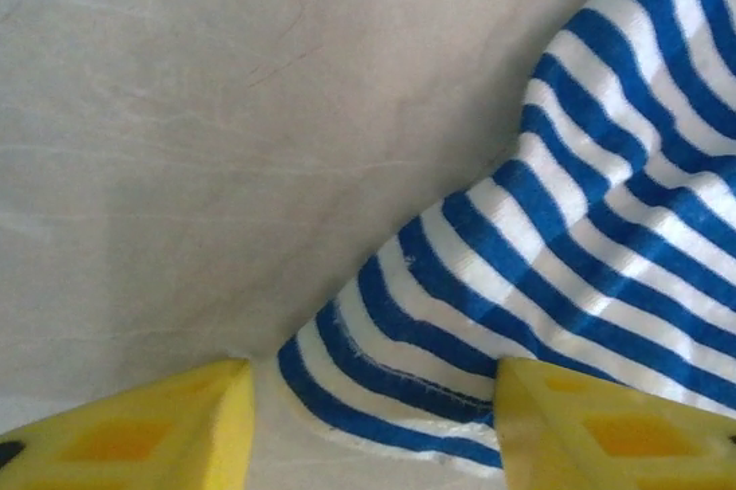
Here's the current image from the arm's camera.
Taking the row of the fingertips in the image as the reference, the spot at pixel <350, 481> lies below it.
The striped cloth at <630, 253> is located 52 mm from the end effector's fingertips.
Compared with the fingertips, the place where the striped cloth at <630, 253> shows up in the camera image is higher.
